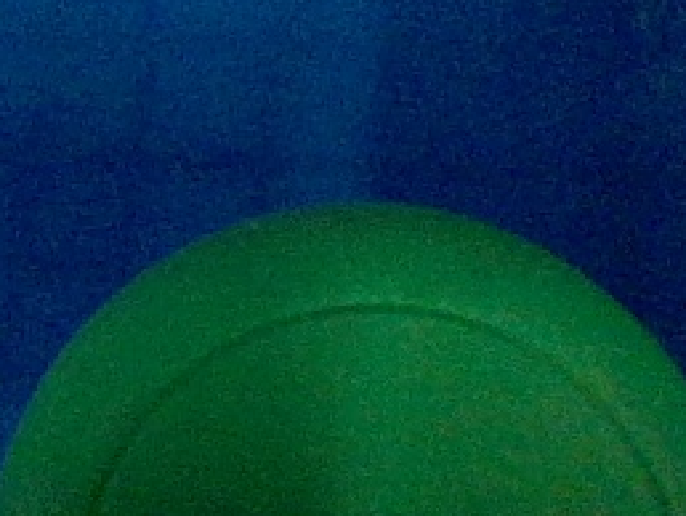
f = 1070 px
Query: dist the surface at 315,291 to the surface at 131,323? Use cm. No need to be exact.
Result: 1
Query: Camera-wise, the surface at 131,323 or the surface at 458,91, which is closer?
Result: surface at 131,323
Query: Does the surface at 642,402 lie farther from the camera than the surface at 179,70?
Result: no
